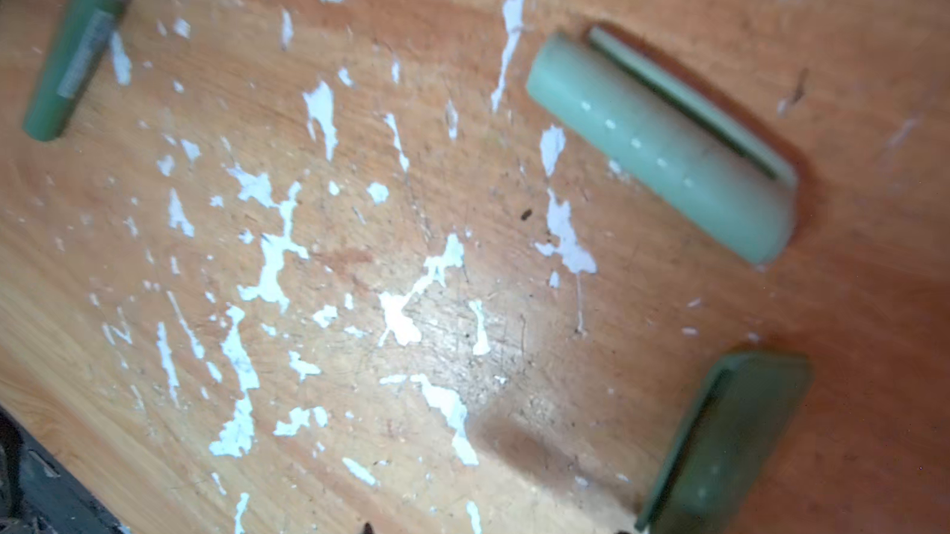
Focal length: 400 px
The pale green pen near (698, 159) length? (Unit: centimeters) 5.7 cm
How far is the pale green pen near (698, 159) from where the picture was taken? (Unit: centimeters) 7.5 cm
